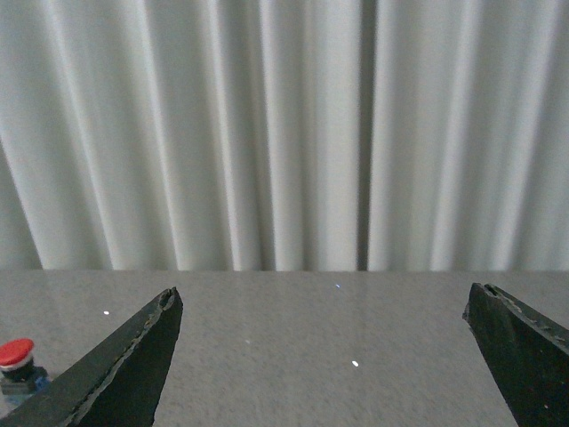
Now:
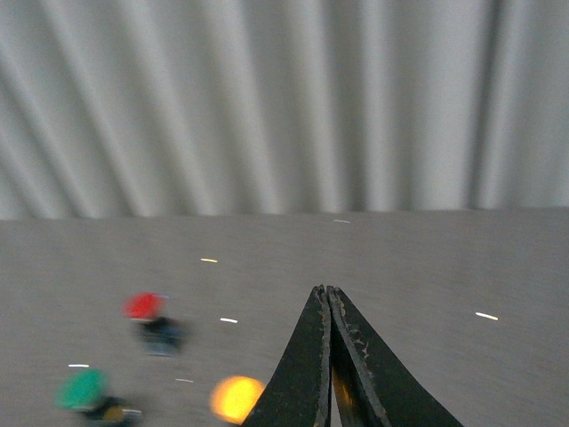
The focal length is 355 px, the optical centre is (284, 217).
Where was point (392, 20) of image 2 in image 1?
[288, 105]
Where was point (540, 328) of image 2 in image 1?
[400, 373]
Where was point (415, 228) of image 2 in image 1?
[310, 286]
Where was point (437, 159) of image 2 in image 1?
[331, 225]
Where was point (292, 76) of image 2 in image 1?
[204, 144]
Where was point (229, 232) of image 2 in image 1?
[133, 286]
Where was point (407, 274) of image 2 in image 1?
[295, 327]
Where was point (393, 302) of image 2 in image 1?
[277, 352]
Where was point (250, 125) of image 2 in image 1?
[163, 184]
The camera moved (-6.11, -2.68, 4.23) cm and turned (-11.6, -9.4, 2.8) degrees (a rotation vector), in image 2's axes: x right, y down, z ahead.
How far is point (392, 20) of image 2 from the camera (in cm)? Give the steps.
Same point in image 1: (288, 105)
Lens distortion: small
With the camera's turn undone = (288, 105) rotated by (11.6, 9.4, -2.8) degrees = (342, 15)
Parallax in x = 342 - 392 = -50 px
Pixels from centre = 342 - 284 = 58 px
Depth = (focal length * move right - pixels from centre * move ahead) / parallax = (355 * (-6.11) - 58 * 4.23) / (-50) = (-2169.05 - 245.34) / (-50) = -2414.39 / (-50) = 48.3 cm
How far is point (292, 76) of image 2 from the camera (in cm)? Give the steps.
Same point in image 1: (204, 144)
Lens distortion: small
With the camera's turn undone = (204, 144) rotated by (11.6, 9.4, -2.8) degrees = (255, 70)
Parallax in x = 255 - 292 = -37 px
Pixels from centre = 255 - 284 = -29 px
Depth = (focal length * move right - pixels from centre * move ahead) / parallax = (355 * (-6.11) - (-29) * 4.23) / (-37) = (-2169.05 - (-122.67)) / (-37) = -2046.38 / (-37) = 55.3 cm
